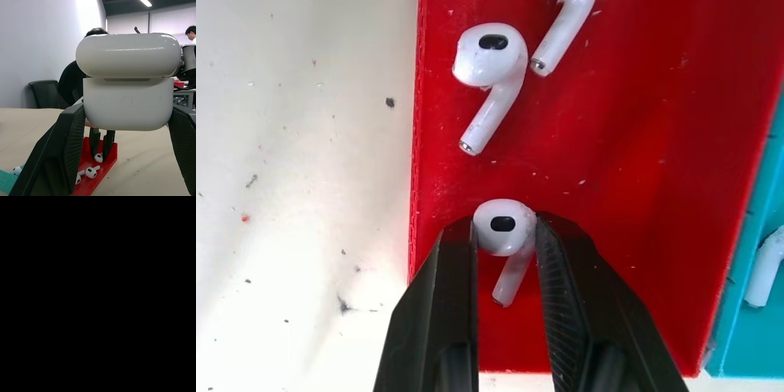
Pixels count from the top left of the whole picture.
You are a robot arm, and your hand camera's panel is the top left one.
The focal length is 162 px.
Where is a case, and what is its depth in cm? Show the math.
Pixel: (128, 83)
Endpoints: (83, 104), (172, 104)
Size in the image = 172 - 83 = 89 px
Actual size ≈ 5.0 cm
Distance = focal length × actual size / size in the image = 162 × 5.0 / 89 = 9.1 cm
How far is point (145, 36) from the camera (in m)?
0.075
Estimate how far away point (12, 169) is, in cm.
28.5
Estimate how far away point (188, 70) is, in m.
0.347
